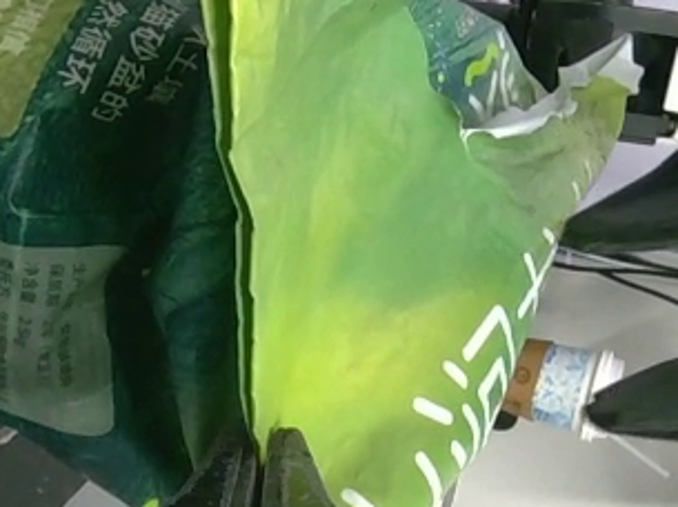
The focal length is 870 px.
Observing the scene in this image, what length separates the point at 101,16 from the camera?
14.9cm

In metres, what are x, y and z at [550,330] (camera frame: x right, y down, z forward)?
(0.242, 0.089, 1.008)

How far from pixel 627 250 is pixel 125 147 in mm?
123

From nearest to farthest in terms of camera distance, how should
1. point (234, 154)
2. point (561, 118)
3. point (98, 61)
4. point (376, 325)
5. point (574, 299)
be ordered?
point (234, 154)
point (98, 61)
point (376, 325)
point (561, 118)
point (574, 299)

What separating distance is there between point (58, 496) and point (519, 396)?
598 mm

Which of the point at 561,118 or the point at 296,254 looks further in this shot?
the point at 561,118

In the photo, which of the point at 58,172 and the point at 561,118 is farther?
the point at 561,118

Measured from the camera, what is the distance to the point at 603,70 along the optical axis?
444mm

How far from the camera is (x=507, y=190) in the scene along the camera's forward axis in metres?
0.23

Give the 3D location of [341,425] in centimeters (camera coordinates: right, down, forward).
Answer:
(0.0, 3.2, 16.1)

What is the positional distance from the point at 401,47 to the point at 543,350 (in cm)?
68.3

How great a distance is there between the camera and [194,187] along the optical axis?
5.62 inches

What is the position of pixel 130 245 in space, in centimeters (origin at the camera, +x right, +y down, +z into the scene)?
(-3.4, -0.1, 14.1)

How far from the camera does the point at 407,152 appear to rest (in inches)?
7.94

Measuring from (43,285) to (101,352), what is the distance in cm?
1.4

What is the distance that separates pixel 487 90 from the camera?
0.24 metres

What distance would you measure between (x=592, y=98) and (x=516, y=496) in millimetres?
863

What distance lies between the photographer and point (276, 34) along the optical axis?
0.453 ft

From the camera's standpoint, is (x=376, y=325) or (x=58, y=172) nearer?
(x=58, y=172)

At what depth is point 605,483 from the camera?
40.11 inches

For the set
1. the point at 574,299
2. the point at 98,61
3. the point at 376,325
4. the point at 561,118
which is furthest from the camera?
the point at 574,299

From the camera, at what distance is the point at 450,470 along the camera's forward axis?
170mm
